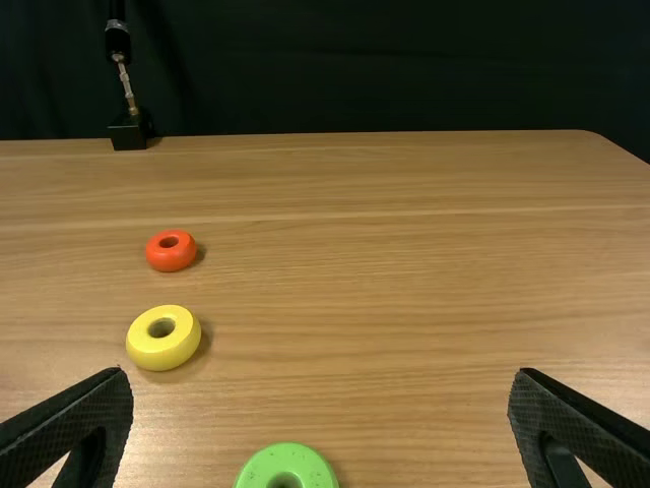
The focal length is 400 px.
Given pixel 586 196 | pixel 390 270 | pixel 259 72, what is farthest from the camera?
pixel 259 72

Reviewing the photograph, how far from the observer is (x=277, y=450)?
0.663 feet

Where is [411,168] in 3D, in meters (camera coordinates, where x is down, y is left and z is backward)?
(-0.099, -0.119, -0.503)

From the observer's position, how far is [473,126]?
660 millimetres

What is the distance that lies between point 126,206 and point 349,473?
35.8 cm

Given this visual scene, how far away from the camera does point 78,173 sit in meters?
0.499

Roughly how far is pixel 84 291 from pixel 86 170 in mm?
246

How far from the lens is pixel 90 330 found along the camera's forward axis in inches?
11.55

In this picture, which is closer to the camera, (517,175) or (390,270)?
(390,270)

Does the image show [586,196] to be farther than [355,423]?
Yes

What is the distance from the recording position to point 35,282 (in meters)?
0.337

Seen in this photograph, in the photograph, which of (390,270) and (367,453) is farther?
(390,270)

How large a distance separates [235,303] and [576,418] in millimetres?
271

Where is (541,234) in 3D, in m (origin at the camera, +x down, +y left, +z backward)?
(-0.011, -0.222, -0.389)

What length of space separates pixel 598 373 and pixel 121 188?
1.621 ft

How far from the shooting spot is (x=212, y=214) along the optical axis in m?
0.420

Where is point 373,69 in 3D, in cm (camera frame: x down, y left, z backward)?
(-27.8, -8.7, -62.1)

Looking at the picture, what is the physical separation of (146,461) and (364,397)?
0.430ft

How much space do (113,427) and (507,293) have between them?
309mm

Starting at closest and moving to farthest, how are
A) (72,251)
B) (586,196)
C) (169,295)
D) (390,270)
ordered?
(169,295) < (390,270) < (72,251) < (586,196)

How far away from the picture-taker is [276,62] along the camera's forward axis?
62.4 centimetres

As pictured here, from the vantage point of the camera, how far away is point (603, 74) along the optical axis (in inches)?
23.75

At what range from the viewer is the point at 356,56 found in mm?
611
